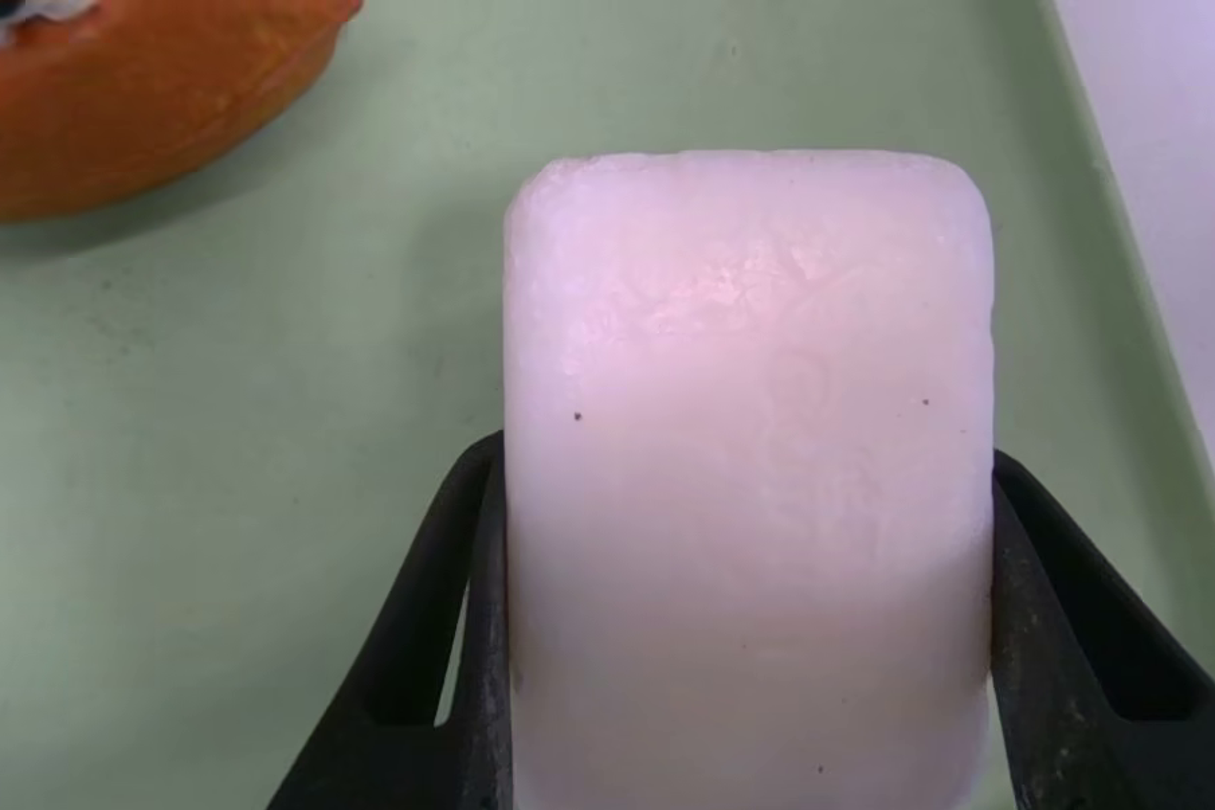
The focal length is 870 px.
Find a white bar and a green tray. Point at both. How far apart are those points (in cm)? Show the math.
White bar: pixel (752, 496), depth ~ 10.8 cm
Green tray: pixel (148, 536), depth ~ 14.6 cm
Gap in the image plane ~ 9.9 cm
Depth gap = 14.6 - 10.8 = 3.8 cm
Straight-line distance = sqrt(gap in the image plane**2 + depth gap**2) = sqrt(9.9**2 + 3.8**2) = 10.6 cm
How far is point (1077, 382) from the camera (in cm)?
16.5
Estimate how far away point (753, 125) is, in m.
0.16
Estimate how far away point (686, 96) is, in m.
0.16
